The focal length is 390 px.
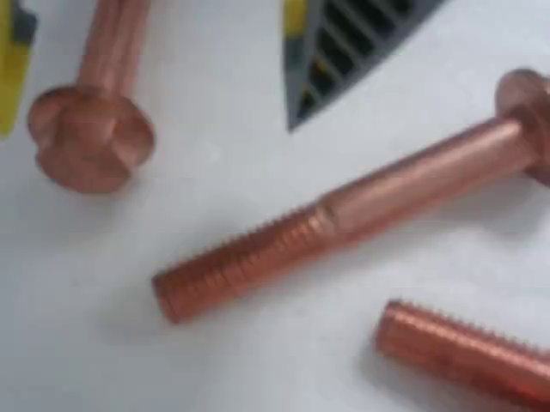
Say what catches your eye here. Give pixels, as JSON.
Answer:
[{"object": "copper bolt", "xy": [90, 138]}]

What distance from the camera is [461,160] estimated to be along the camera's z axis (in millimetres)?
155
